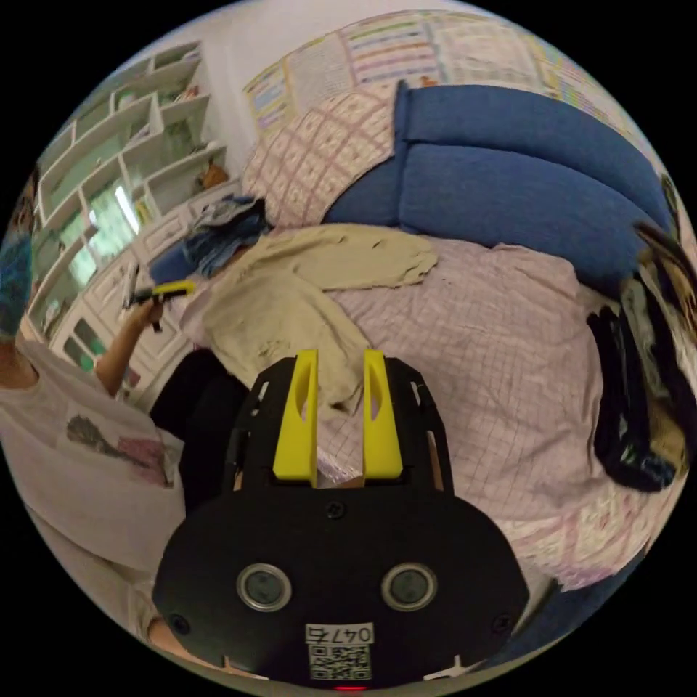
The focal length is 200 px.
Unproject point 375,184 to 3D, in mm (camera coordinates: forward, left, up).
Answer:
(661, -94, 694)

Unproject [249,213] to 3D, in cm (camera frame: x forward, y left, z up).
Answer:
(95.0, 60.8, 82.9)

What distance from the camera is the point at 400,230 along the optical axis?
768mm

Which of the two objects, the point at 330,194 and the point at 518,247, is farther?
the point at 330,194

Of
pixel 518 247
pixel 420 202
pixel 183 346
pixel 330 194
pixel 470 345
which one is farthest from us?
pixel 183 346

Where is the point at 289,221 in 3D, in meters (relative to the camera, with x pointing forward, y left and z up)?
(0.996, 0.362, 0.764)

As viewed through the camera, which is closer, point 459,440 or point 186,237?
point 459,440

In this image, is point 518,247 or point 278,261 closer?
point 518,247

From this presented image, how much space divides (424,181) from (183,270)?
1.51m

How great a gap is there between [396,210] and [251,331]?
0.73 meters

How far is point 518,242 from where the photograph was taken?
463mm

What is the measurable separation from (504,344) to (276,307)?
0.62 m

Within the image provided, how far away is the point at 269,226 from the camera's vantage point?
1058 millimetres

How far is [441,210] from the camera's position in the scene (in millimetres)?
562

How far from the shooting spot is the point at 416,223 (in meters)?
0.67

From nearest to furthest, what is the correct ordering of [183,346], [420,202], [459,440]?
[459,440] → [420,202] → [183,346]

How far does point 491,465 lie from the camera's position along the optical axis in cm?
24.3

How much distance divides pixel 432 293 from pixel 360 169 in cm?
63.3

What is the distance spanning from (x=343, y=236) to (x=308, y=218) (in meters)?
0.31

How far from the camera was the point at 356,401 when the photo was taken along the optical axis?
36.7cm

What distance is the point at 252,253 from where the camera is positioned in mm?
950

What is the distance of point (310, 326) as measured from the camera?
49.8 cm

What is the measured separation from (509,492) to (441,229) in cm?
77.2
